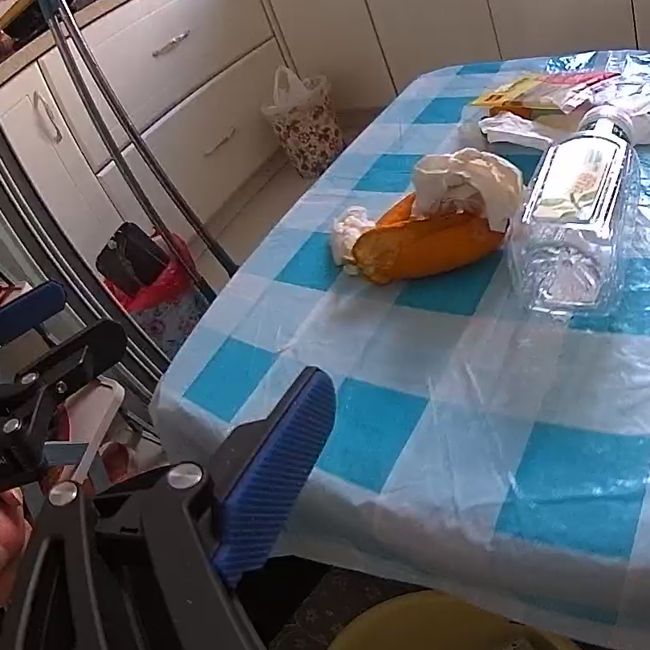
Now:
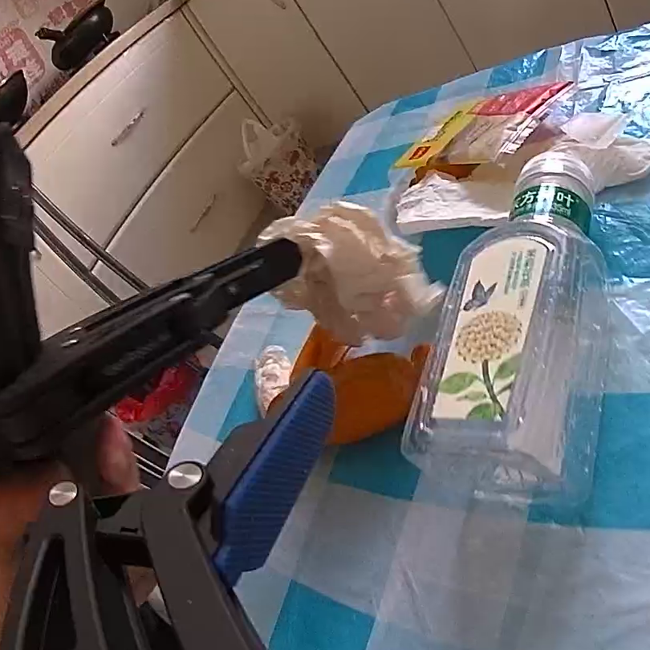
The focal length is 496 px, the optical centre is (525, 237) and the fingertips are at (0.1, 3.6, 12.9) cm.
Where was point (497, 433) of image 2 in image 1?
[579, 225]
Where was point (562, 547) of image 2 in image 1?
[593, 345]
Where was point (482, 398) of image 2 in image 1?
[571, 208]
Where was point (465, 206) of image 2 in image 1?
[535, 134]
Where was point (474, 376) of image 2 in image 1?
[565, 199]
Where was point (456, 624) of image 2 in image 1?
[505, 398]
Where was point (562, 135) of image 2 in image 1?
[610, 105]
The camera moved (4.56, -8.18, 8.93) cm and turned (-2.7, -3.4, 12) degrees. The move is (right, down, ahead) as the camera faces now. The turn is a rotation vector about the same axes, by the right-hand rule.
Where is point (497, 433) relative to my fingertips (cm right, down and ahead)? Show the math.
Same point in image 1: (579, 225)
Lens distortion: small
Corrected for the turn = (579, 225) rotated by (2.7, 3.4, -12) degrees = (603, 187)
Shift in y = 187 - 433 = -246 px
Pixels from centre = 187 - 237 = -50 px
Depth = (focal length × move down - pixels from centre × move ahead) / shift = (496 × (-8.18) - (-50) × 8.93) / (-246) = (-4057.28 - (-446.5)) / (-246) = -3610.78 / (-246) = 14.7 cm
Right of the camera ≈ -0.9 cm
Down from the camera ≈ 6.2 cm
Offset = (right, down, depth) - fingertips = (-0.9, 6.2, 14.7) - (0.1, 3.6, 12.9) = (-1.0, 2.6, 1.8) cm
Between the fingers? no
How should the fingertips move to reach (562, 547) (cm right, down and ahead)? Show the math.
Same point in image 1: (593, 345)
Lens distortion: too large to triangulate
Depth by eye ≈ 15.7 cm
Right of the camera ≈ 1.4 cm
Down from the camera ≈ 11.5 cm
Offset = (right, down, depth) - fingertips = (1.4, 11.5, 15.7) - (0.1, 3.6, 12.9) = (1.3, 7.9, 2.8) cm
Between the fingers? no
